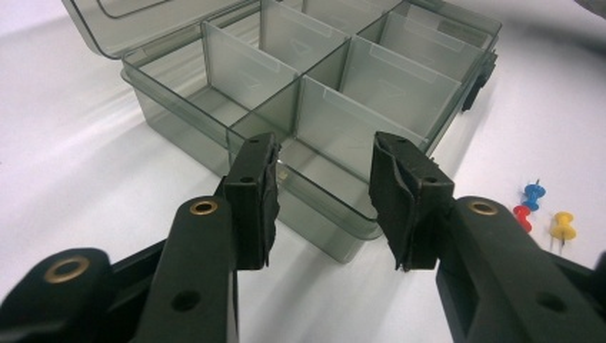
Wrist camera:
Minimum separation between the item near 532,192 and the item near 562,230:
0.009 meters
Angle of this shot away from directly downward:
39 degrees
